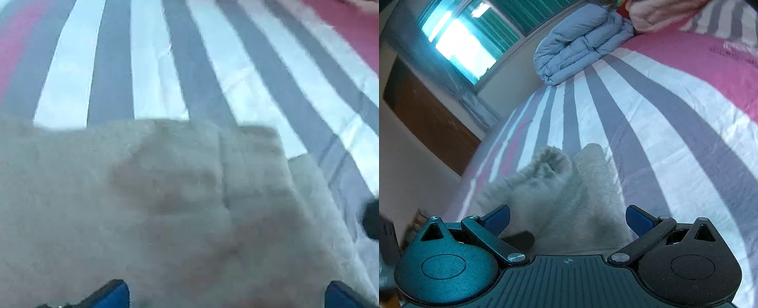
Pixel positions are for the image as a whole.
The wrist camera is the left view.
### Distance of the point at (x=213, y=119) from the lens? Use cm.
Looks like 37.8 cm.

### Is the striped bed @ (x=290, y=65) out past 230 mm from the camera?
Yes

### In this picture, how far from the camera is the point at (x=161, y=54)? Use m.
Estimated at 0.487 m.

